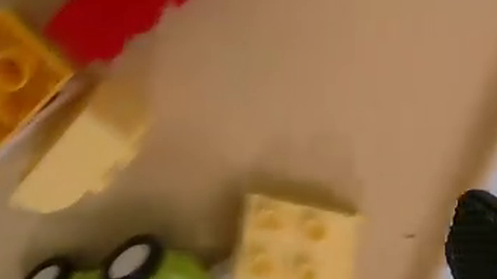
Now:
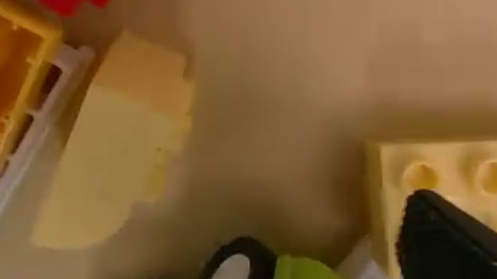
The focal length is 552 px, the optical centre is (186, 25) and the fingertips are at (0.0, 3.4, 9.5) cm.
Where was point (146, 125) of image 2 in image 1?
[108, 144]
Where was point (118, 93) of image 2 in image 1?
[95, 119]
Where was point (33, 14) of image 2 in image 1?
[61, 59]
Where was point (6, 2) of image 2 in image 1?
[48, 47]
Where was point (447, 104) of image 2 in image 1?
[303, 180]
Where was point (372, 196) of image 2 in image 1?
[239, 229]
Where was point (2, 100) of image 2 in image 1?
[20, 104]
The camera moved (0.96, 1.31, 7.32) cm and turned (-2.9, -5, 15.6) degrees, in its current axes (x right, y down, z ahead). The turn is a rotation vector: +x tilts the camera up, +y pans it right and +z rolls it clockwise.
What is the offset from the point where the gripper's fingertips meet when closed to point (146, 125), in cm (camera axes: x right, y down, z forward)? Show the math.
In image 1: (108, 144)
Lens distortion: small
With the camera's turn undone = (108, 144) rotated by (2.9, 5, -15.6) degrees = (187, 125)
Disparity in x = 187 − 146 = 41 px
Pixels from centre = 187 − 186 = 1 px
Depth = (focal length × move right − pixels from centre × move ahead) ÷ disparity = (552 × 0.96 − 1 × 7.32) ÷ 41 = (529.92 − 7.32) ÷ 41 = 522.6 ÷ 41 = 12.7 cm
Right of the camera = (x − centre x) × depth ÷ focal length = (146 − 186) × 12.7 ÷ 552 = -0.9 cm
Down from the camera = (y − centre y) × depth ÷ focal length = (125 − 25) × 12.7 ÷ 552 = 2.3 cm
From the fingertips = (right, down, depth) − fingertips = (-0.9, 2.3, 12.7) − (0.0, 3.4, 9.5) = (-0.9, -1.1, 3.2) cm
Would the fingertips close on that exact spot? no
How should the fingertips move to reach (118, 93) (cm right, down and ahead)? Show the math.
In image 1: (95, 119)
Lens distortion: small
With the camera's turn undone = (95, 119) rotated by (2.9, 5, -15.6) degrees = (168, 104)
Disparity in x = 168 − 118 = 50 px
Pixels from centre = 168 − 186 = -18 px
Depth = (focal length × move right − pixels from centre × move ahead) ÷ disparity = (552 × 0.96 − (-18) × 7.32) ÷ 50 = (529.92 − (-131.76)) ÷ 50 = 661.68 ÷ 50 = 13.2 cm
Right of the camera = (x − centre x) × depth ÷ focal length = (118 − 186) × 13.2 ÷ 552 = -1.6 cm
Down from the camera = (y − centre y) × depth ÷ focal length = (93 − 25) × 13.2 ÷ 552 = 1.6 cm
From the fingertips = (right, down, depth) − fingertips = (-1.6, 1.6, 13.2) − (0.0, 3.4, 9.5) = (-1.6, -1.8, 3.7) cm
Would the fingertips close on that exact spot? no
